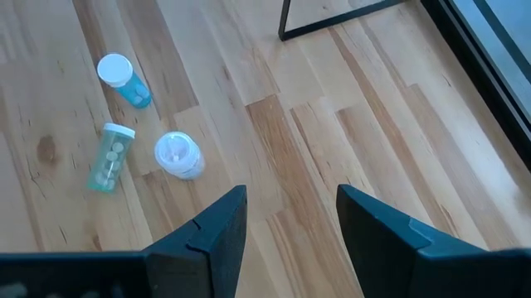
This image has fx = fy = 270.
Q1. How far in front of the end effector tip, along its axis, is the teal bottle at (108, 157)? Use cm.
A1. 13.9 cm

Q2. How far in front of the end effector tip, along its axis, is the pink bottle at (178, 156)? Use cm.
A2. 10.3 cm

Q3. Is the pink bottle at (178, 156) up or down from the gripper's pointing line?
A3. down

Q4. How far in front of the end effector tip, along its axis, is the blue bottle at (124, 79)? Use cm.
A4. 13.6 cm

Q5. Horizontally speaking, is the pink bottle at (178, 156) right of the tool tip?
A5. no

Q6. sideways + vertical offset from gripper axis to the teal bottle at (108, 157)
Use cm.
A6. 16.6 cm to the left / 4.1 cm down

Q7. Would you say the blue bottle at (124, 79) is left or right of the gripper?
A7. left

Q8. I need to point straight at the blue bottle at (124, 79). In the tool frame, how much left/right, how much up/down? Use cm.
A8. 13.5 cm to the left / 3.2 cm up

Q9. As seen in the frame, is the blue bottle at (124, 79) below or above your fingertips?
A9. above

